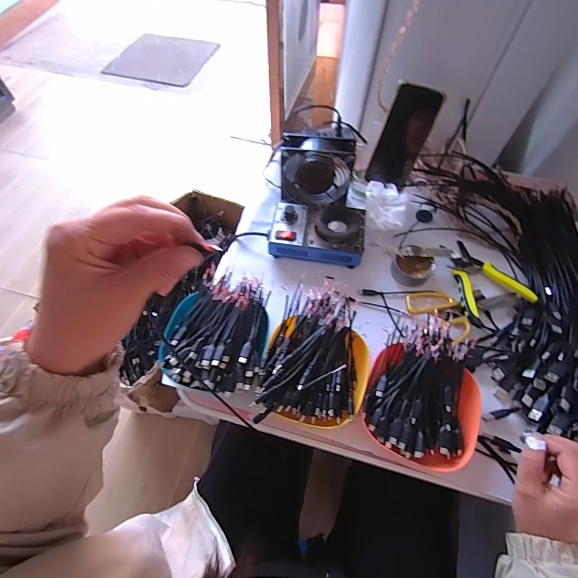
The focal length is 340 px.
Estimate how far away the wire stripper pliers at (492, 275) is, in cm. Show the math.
Edges: (456, 242), (538, 298)
True span across the line of sight ≈ 15.6 cm
Span in pixels = √((538 - 456)² + (298 - 242)²) = 99 px
Depth = focal length × true span / span in pixels = 340 × 15.6 / 99 = 53.6 cm
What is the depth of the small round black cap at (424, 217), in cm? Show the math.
Edges: (415, 216), (433, 216)
True span across the line of sight ≈ 3.2 cm
Span in pixels = 433 - 415 = 18 px
Depth = focal length × true span / span in pixels = 340 × 3.2 / 18 = 60.4 cm
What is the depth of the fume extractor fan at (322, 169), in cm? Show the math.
Edges: (280, 157), (355, 157)
True span across the line of sight ≈ 12.8 cm
Span in pixels = 355 - 280 = 75 px
Depth = focal length × true span / span in pixels = 340 × 12.8 / 75 = 58.0 cm
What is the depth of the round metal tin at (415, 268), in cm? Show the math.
Edges: (390, 266), (435, 266)
True span across the line of sight ≈ 7.1 cm
Span in pixels = 435 - 390 = 45 px
Depth = focal length × true span / span in pixels = 340 × 7.1 / 45 = 53.6 cm
